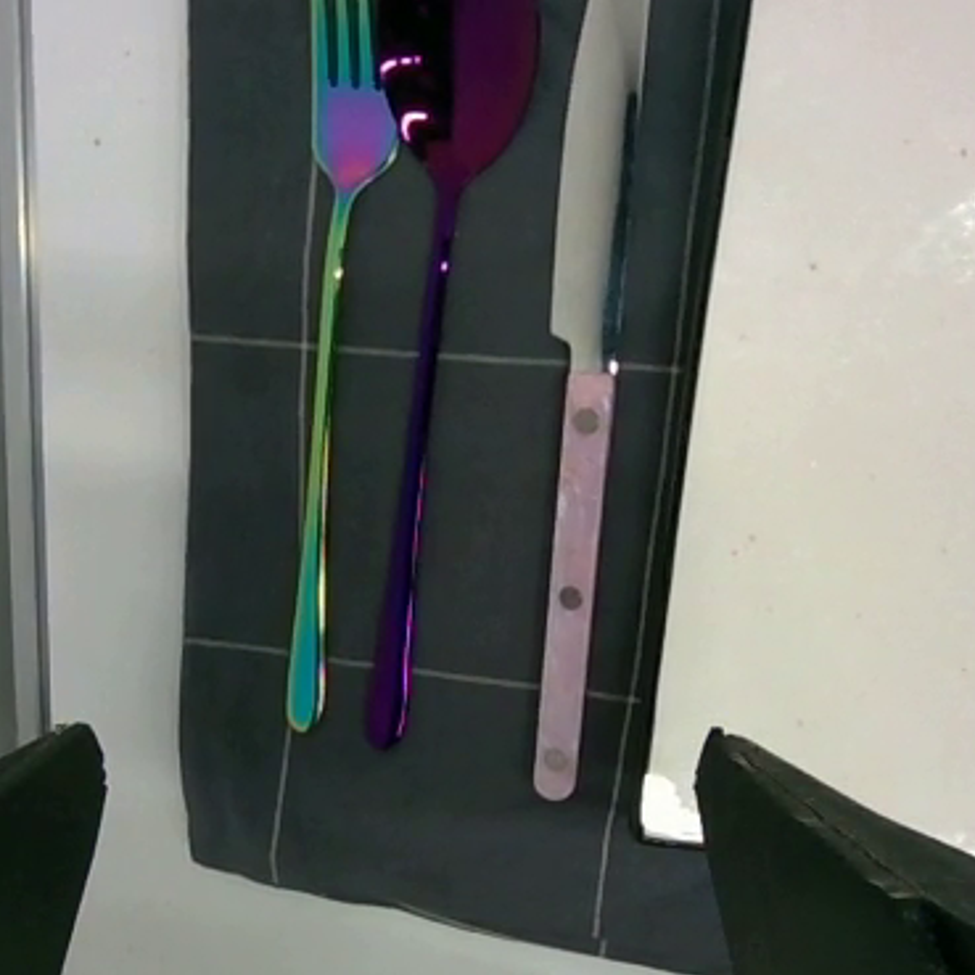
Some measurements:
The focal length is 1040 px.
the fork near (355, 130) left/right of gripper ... left
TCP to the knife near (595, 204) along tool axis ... 16.1 cm
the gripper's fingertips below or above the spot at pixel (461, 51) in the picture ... below
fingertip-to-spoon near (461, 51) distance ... 17.2 cm
